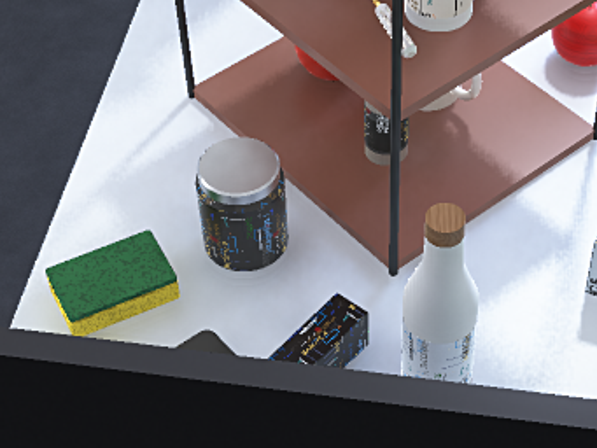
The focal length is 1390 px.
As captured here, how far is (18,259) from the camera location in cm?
229.0

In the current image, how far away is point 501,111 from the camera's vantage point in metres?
1.416

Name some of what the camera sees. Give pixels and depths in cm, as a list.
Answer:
- jar (242,203): 123.2 cm
- bottle (440,303): 106.9 cm
- sponge (112,284): 126.0 cm

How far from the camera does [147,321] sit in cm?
127.0

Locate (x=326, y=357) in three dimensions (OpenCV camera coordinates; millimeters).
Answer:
(24, 114, 1184)

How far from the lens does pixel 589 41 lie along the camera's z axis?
1.426 metres

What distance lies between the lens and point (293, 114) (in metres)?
1.425

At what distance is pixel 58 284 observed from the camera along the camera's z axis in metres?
1.263

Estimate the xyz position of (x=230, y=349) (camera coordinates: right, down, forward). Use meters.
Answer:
(-0.061, 0.111, 1.236)

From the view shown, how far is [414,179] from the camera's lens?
1.358 meters

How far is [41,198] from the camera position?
93.70 inches
